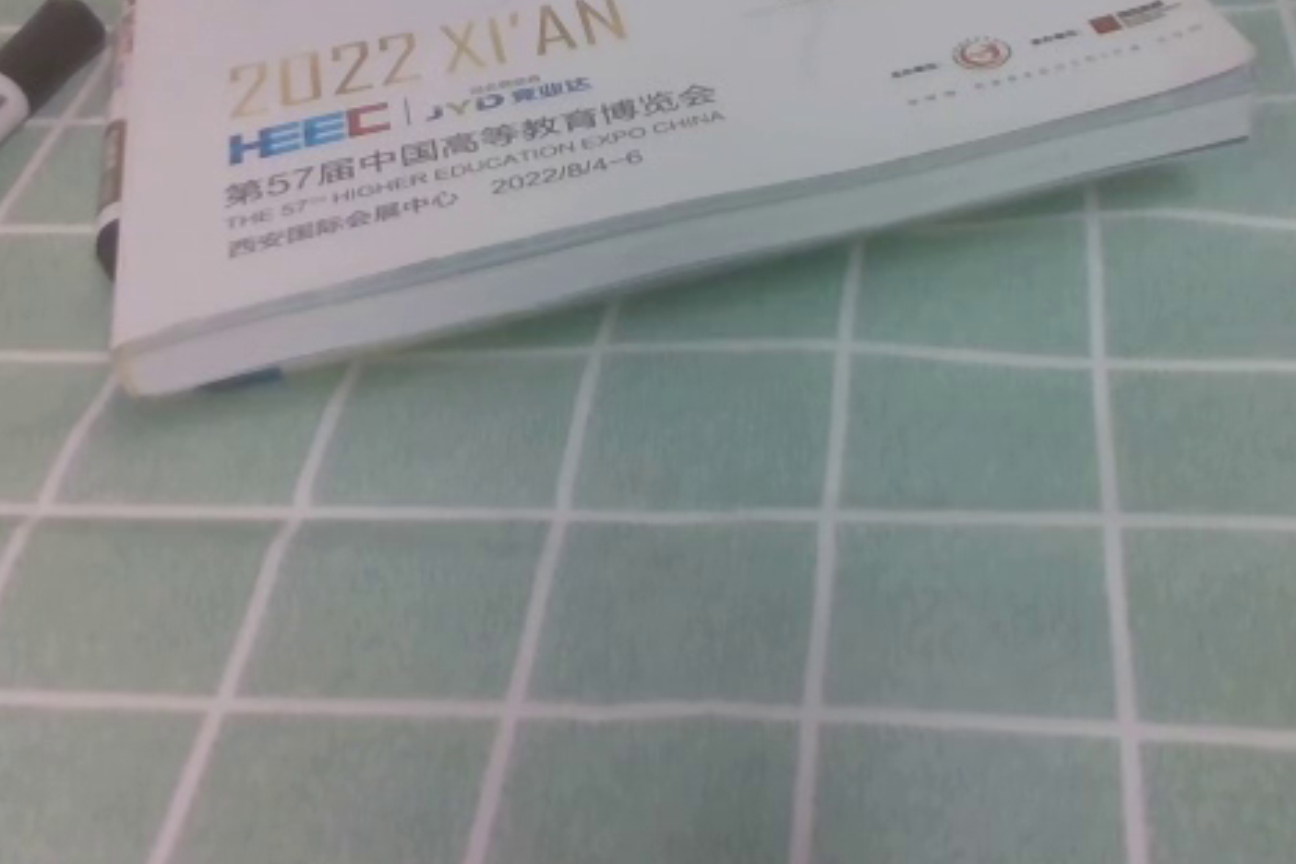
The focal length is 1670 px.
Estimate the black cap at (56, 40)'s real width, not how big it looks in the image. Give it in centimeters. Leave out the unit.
1.6
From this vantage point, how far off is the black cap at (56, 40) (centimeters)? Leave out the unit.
39.0
